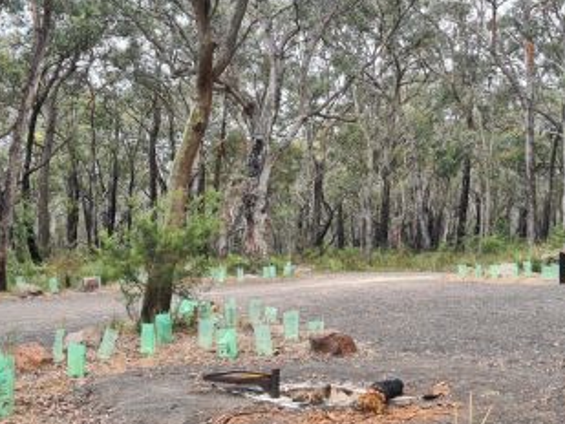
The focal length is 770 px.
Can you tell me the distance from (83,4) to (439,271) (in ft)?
41.9

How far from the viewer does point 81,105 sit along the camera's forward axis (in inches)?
1363

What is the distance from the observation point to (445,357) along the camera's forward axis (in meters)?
6.65

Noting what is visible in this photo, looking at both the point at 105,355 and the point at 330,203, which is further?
the point at 330,203

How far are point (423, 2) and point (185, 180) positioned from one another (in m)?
19.9

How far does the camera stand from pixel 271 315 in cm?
885

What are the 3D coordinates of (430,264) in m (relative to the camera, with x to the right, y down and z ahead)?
(4.88, 1.72, 24.86)

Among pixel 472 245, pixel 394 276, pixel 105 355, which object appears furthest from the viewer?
pixel 472 245

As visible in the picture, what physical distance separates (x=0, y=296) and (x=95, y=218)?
81.1 feet

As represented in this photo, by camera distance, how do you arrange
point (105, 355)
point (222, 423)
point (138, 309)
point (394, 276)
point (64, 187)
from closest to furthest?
point (222, 423) < point (105, 355) < point (138, 309) < point (394, 276) < point (64, 187)

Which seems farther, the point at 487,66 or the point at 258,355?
the point at 487,66

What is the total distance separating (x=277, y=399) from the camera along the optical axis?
481 centimetres

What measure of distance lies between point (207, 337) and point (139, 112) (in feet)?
95.6

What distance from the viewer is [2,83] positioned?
1129 inches

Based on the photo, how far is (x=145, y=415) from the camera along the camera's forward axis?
467 cm

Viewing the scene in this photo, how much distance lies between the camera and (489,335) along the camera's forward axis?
798 centimetres

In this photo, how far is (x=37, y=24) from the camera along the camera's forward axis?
19.8m

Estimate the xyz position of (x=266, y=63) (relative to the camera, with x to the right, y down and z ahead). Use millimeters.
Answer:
(-588, -5623, 29330)

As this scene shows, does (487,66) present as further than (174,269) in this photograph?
Yes

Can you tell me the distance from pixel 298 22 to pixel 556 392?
20.6 meters

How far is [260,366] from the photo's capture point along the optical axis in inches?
254

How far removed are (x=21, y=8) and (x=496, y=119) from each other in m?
21.8

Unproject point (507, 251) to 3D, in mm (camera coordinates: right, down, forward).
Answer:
(7582, 1321, 25225)
